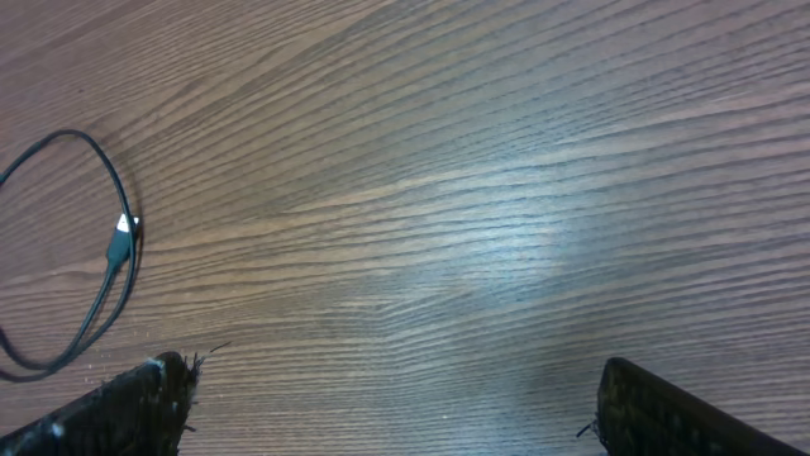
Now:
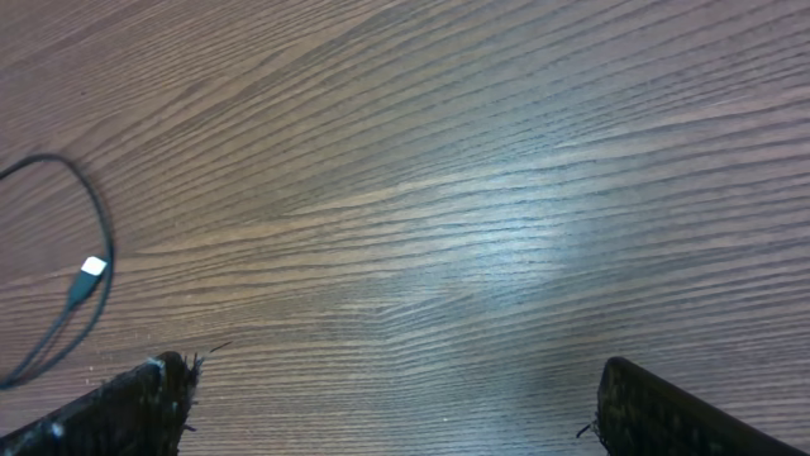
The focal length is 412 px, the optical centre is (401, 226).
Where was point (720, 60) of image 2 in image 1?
[721, 55]
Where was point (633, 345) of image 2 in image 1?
[632, 342]
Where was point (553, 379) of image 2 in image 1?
[553, 376]
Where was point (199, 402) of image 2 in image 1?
[199, 400]
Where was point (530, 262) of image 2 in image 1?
[530, 259]
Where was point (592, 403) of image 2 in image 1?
[592, 400]
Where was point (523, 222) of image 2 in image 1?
[522, 219]
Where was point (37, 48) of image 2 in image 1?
[34, 46]
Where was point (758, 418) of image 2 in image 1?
[758, 415]
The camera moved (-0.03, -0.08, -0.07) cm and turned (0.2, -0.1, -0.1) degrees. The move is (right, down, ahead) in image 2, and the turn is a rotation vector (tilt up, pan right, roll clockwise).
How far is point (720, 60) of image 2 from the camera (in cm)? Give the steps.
Match in image 1: (721, 55)
Lens distortion: small
With the camera's turn undone = (721, 55) rotated by (-0.2, 0.1, 0.1) degrees = (722, 57)
Shift in y = 57 - 60 = -3 px, too small to triangulate
Depth by eye ≈ 21.2 cm
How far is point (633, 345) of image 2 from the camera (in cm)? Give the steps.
Match in image 1: (632, 342)
Lens distortion: small
With the camera's turn undone = (632, 342) rotated by (-0.2, 0.1, 0.1) degrees = (633, 344)
Shift in y = 344 - 345 = -1 px, too small to triangulate
Depth by eye ≈ 21.1 cm
